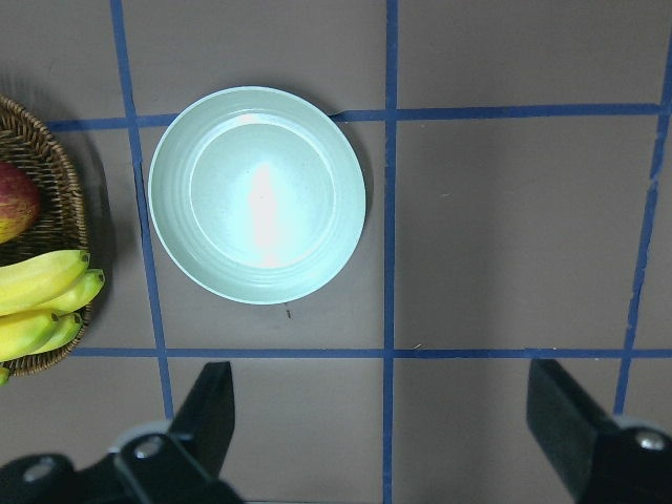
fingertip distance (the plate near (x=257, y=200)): 13 inches
